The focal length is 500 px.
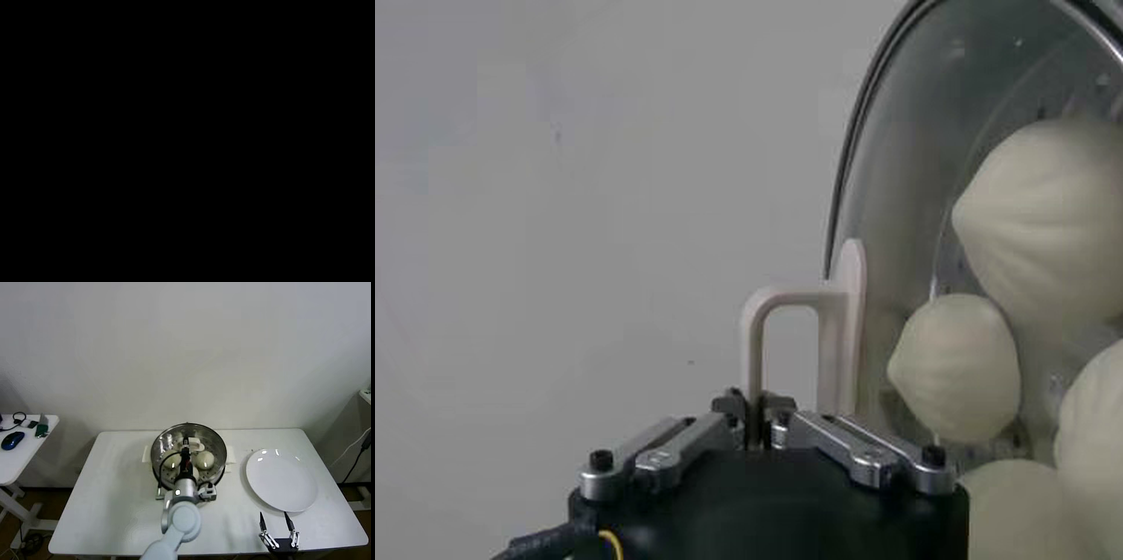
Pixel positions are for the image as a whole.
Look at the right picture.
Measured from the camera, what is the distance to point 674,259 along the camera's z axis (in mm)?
503

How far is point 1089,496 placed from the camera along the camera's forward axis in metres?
0.133

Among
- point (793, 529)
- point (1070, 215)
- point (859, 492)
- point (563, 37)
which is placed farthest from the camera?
point (563, 37)

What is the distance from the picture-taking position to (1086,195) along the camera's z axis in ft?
0.531

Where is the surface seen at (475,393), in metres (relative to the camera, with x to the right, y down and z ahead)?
(-0.284, 0.117, 0.500)

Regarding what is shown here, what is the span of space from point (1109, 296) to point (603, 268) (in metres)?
0.424

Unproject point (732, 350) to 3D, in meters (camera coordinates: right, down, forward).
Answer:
(-0.018, 0.073, 0.514)

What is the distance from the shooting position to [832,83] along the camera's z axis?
50.1 cm

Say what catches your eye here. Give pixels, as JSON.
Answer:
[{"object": "glass", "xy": [897, 198]}]

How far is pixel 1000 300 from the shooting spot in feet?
0.762

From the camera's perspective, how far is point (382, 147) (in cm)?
48.1

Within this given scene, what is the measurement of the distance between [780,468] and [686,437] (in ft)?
0.120

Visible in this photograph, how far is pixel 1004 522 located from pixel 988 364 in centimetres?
7.0

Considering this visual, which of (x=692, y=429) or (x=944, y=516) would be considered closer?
(x=944, y=516)

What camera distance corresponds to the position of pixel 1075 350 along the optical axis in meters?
0.214

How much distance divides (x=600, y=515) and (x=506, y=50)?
19.34 inches

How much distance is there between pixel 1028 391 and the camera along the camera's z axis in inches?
9.43

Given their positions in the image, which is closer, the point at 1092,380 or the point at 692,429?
the point at 1092,380
